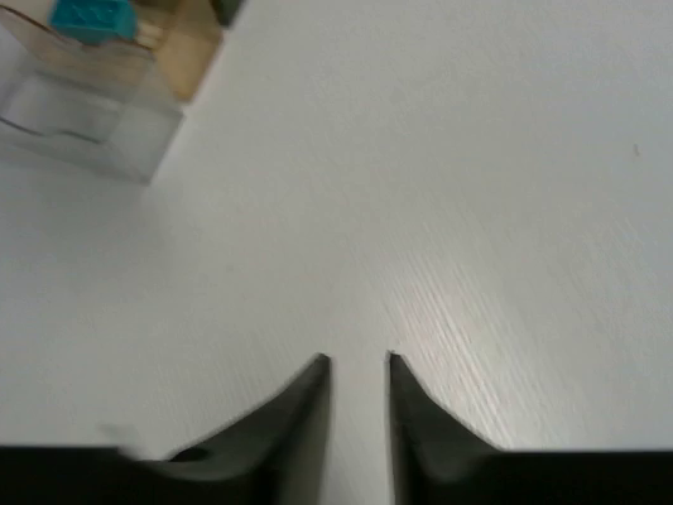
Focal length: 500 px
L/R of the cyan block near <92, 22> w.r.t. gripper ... Left.
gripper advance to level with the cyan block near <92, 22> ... 15 inches.
